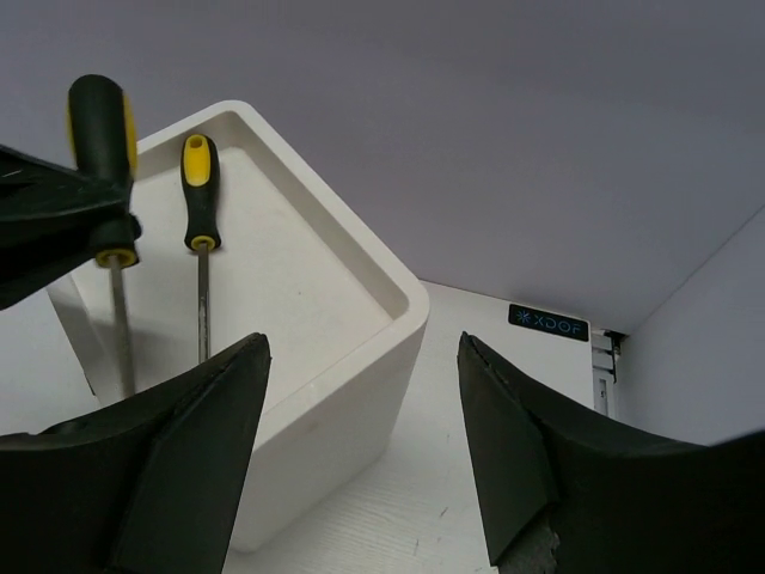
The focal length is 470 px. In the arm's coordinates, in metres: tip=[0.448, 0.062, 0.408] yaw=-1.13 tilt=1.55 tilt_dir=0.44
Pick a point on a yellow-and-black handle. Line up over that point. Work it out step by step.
Yellow-and-black handle: pixel (200, 166)
Where the gripper would land: (343, 554)
Gap right in the picture ~ -0.128 m
Gap up in the picture ~ 0.223 m
Picture right, in the arm's axes = (cos(yaw), sin(yaw)) = (cos(-1.13), sin(-1.13)) = (0.427, -0.904)
Picture up, in the arm's axes = (-sin(yaw), cos(yaw)) = (0.904, 0.427)
Move = gap right * picture right + gap up * picture up = -0.128 * (0.427, -0.904) + 0.223 * (0.904, 0.427) = (0.147, 0.211) m
New position = tip + move = (0.448, 0.062) + (0.147, 0.211) = (0.595, 0.273) m
Distance to move = sqrt(0.147**2 + 0.211**2) = 0.257 m
Lined up before moving (within 0.02 m)? 0.257 >= 0.02, so no
